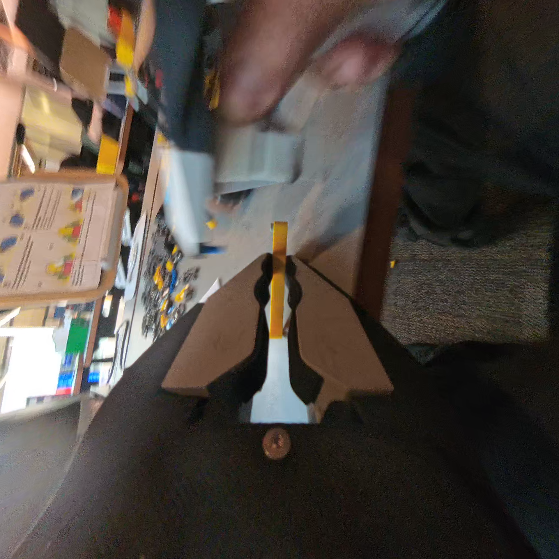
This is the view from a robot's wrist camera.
Nearer to camera: the long yellow beam @ [279, 281], or the sheet @ [54, 235]? Reply in plain English. Answer: The long yellow beam is the nearer one.
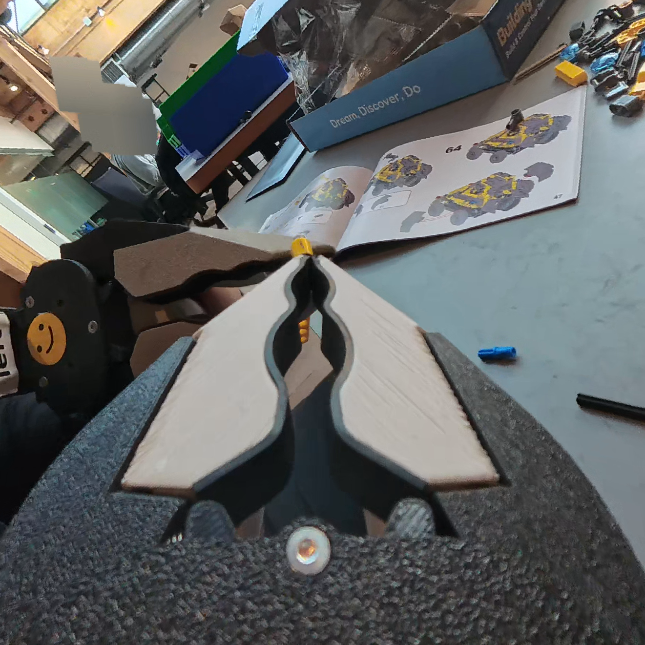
Nearer to camera: the open booklet @ [477, 176], or pixel [292, 226]? Reply in plain English. Answer: The open booklet @ [477, 176] is the nearer one.
